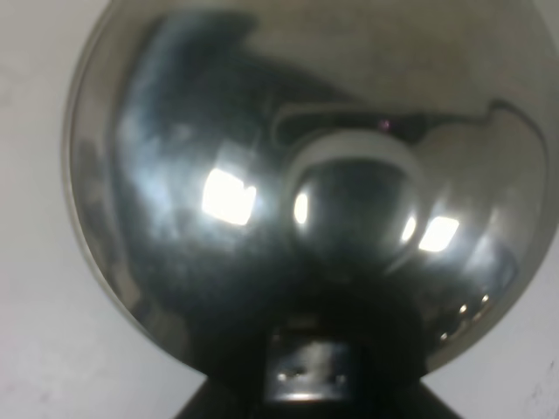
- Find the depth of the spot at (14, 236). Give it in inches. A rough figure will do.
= 9
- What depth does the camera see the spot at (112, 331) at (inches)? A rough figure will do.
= 9
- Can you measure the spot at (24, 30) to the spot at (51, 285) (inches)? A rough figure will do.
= 4
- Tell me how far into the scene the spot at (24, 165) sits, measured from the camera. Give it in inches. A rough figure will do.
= 9
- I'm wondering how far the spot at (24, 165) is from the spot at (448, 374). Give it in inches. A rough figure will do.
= 8
